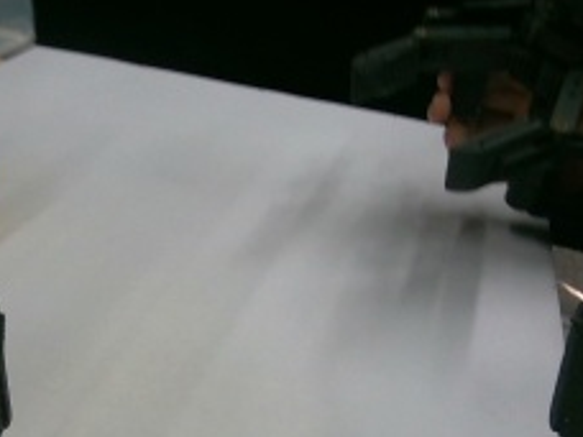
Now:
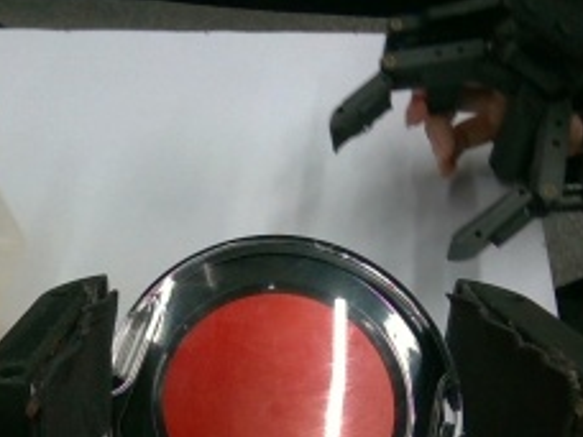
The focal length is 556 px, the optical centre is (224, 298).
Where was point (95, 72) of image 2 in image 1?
[153, 93]
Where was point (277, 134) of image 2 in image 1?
[301, 158]
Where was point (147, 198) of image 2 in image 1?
[163, 170]
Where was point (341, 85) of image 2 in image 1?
[371, 141]
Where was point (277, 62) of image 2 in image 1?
[317, 118]
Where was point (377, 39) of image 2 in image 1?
[412, 122]
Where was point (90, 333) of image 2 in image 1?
on the gripper
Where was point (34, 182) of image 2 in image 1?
[65, 140]
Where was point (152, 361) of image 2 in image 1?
moved
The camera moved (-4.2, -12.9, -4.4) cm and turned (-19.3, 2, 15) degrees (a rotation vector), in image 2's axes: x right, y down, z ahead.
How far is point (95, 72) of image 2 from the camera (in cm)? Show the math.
In image 1: (153, 93)
Lens distortion: small
Without the rotation = (153, 93) rotated by (19.3, -2, -15) degrees = (27, -124)
Disparity in y = -124 - 72 = -196 px
Pixels from centre = -124 - 298 = -422 px
Depth = (focal length * move down - pixels from centre * move ahead) / disparity = (556 * (-12.9) - (-422) * (-4.4)) / (-196) = (-7172.4 - 1856.8) / (-196) = -9029.2 / (-196) = 46.1 cm
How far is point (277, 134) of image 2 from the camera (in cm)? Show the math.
In image 1: (301, 158)
Lens distortion: small
Without the rotation = (301, 158) rotated by (19.3, -2, -15) degrees = (220, -82)
Disparity in y = -82 - 134 = -216 px
Pixels from centre = -82 - 298 = -380 px
Depth = (focal length * move down - pixels from centre * move ahead) / disparity = (556 * (-12.9) - (-380) * (-4.4)) / (-216) = (-7172.4 - 1672) / (-216) = -8844.4 / (-216) = 40.9 cm
